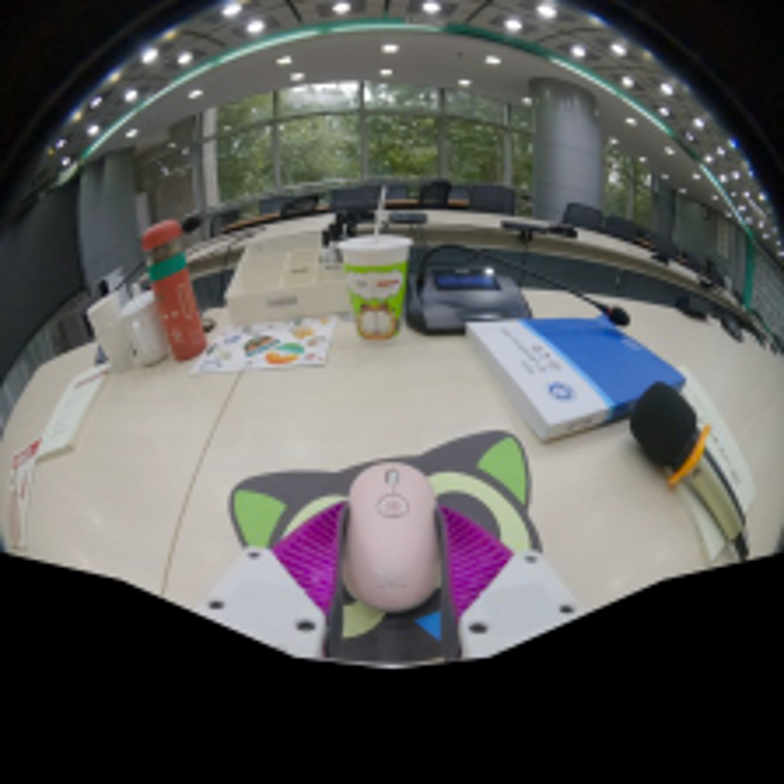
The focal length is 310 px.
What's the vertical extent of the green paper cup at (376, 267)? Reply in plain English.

It's 0.134 m tall.

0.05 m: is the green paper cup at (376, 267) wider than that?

yep

